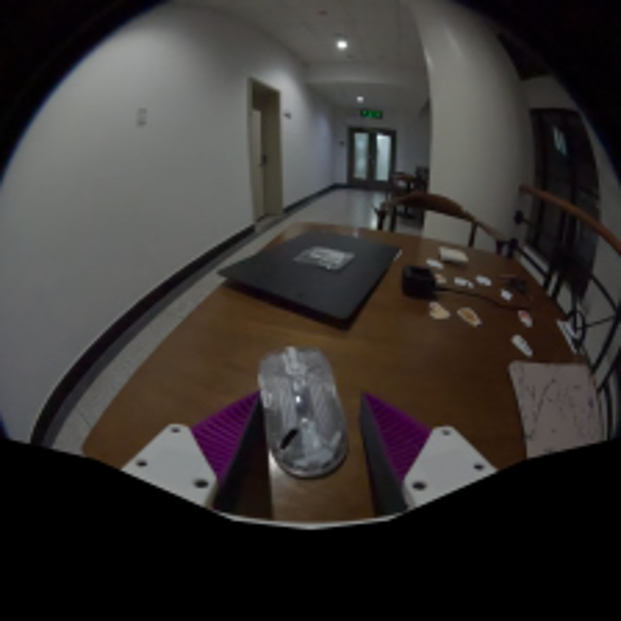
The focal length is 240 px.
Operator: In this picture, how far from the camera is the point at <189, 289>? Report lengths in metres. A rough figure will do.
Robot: Roughly 1.9 m.
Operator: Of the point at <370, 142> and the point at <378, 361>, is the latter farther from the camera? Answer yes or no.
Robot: No.
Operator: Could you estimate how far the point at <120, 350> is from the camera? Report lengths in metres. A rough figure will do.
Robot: Roughly 1.2 m.
